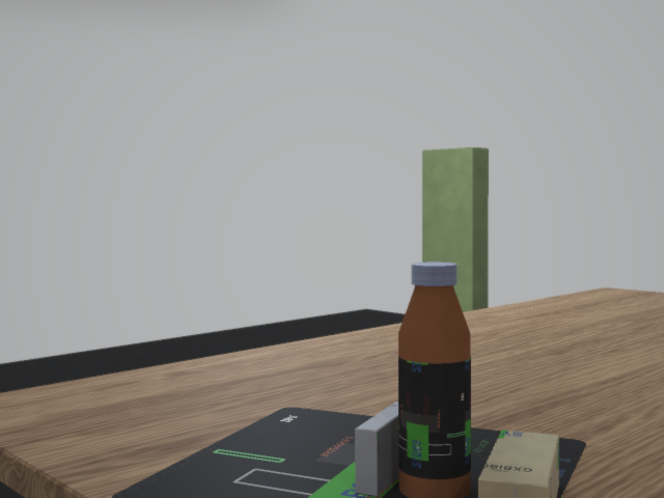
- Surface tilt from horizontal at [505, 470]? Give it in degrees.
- Roughly 0°
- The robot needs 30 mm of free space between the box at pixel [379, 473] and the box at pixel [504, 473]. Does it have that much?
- Yes
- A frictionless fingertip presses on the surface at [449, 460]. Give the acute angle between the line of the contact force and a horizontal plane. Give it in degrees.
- Roughly 0°
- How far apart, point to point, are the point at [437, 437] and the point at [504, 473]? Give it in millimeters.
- Roughly 57 mm
